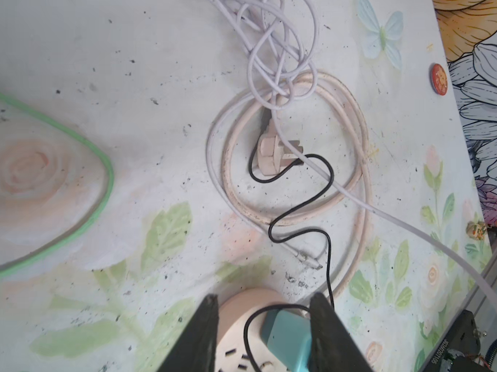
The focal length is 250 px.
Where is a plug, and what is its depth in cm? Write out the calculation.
Position in the image: (275, 155)
Edge pixels: (260, 137), (282, 169)
Span in pixels = √((282 − 260)² + (169 − 137)²) = 39 px
Physical span ≈ 3.2 cm
Distance = focal length × physical span / span in pixels = 250 × 3.2 / 39 = 20.5 cm
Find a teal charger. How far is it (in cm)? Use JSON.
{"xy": [287, 337], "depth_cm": 16.8}
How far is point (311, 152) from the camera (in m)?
0.265
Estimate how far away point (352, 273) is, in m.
0.262
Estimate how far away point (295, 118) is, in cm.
25.6
